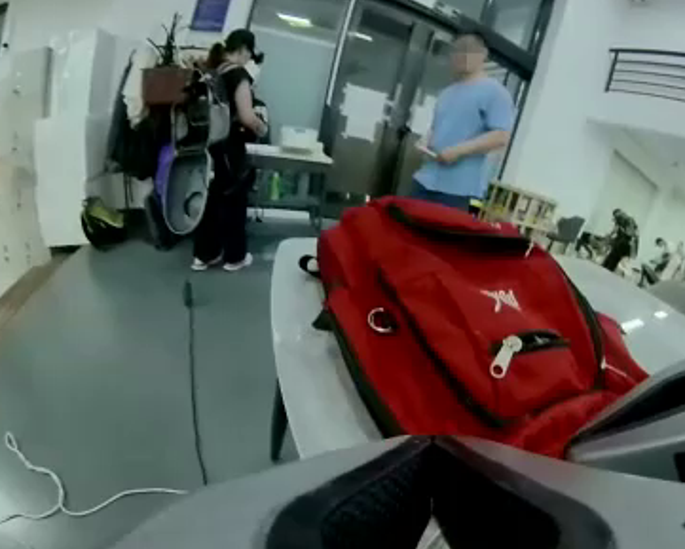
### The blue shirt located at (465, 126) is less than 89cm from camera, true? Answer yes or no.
no

